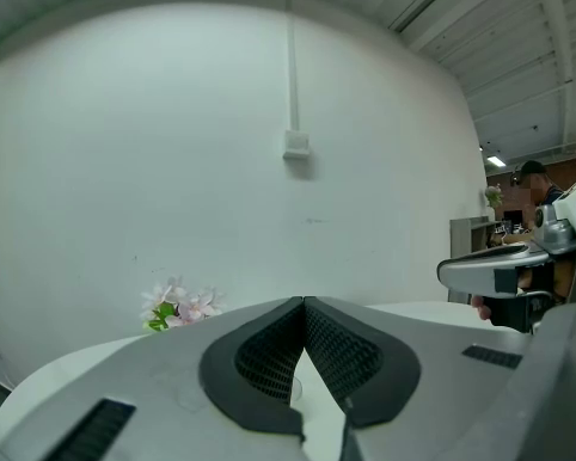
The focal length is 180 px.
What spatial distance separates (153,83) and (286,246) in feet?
2.42

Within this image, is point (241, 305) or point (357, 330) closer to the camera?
point (357, 330)

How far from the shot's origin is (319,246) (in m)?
0.60

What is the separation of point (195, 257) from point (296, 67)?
0.80 m

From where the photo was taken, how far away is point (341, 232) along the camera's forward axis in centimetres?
62.5

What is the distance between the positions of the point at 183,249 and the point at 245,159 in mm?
326

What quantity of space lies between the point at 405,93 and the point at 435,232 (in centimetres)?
82.1

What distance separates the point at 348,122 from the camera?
63.2 cm

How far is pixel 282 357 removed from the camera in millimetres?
83

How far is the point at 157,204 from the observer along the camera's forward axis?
1.509 ft

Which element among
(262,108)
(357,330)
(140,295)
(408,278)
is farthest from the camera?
(408,278)

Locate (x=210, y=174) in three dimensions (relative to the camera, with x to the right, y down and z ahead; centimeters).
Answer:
(-23.2, -16.2, 50.1)

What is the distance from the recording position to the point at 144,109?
42.5cm

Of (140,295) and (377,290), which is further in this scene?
(377,290)

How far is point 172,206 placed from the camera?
473mm

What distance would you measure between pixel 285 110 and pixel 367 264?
0.65m

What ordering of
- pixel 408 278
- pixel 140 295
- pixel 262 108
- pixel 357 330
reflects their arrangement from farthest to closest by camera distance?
1. pixel 408 278
2. pixel 262 108
3. pixel 140 295
4. pixel 357 330

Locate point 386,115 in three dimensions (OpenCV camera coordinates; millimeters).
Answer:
(478, -553, 696)

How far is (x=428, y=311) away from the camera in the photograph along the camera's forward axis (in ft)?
1.51

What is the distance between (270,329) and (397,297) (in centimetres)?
84.0

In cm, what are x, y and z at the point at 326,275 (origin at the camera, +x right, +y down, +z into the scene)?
(13.2, 15.6, 61.0)

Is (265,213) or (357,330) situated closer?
(357,330)

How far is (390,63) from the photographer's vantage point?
72.8 centimetres
